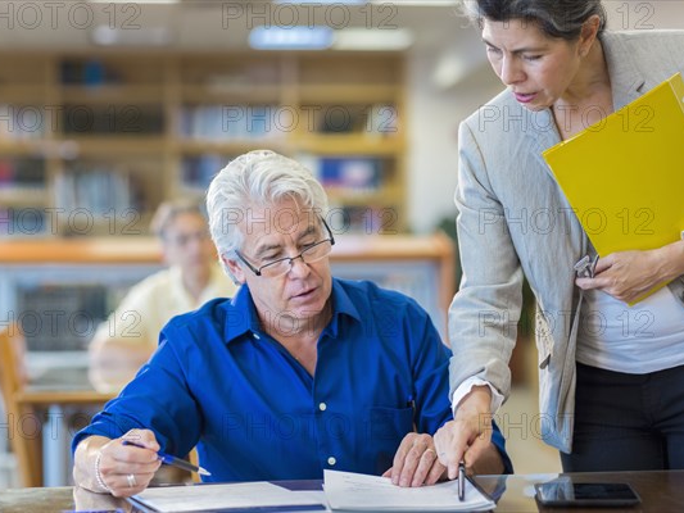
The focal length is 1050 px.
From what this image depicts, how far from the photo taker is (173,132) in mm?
8570

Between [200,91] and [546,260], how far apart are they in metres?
7.25

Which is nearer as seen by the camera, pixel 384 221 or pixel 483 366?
pixel 483 366

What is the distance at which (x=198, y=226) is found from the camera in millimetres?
3829

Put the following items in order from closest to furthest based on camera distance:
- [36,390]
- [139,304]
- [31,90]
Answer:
1. [36,390]
2. [139,304]
3. [31,90]

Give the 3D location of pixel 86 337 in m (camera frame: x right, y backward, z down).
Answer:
(-0.99, -4.04, 0.31)

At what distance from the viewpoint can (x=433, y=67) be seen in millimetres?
8566

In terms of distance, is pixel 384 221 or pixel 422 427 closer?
pixel 422 427

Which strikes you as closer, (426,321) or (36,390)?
(426,321)

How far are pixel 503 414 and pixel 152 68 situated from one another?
14.6ft

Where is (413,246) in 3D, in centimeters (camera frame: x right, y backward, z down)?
(27, -389, -4)

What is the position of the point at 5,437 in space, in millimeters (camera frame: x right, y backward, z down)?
(-1245, -3880, 673)

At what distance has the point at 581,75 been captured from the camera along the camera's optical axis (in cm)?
163

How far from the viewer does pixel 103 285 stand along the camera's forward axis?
3917 mm

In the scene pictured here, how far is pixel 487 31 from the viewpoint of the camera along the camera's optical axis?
1.50 meters

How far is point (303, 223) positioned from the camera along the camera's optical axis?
6.12 ft

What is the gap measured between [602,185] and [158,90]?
7.39m

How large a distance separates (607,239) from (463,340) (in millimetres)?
273

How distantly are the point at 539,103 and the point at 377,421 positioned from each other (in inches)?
25.7

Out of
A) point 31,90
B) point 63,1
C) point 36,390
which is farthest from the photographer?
point 31,90

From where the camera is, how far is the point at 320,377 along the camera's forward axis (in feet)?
6.07

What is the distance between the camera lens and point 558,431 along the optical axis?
168 centimetres

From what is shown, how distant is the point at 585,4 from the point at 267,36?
22.0 feet
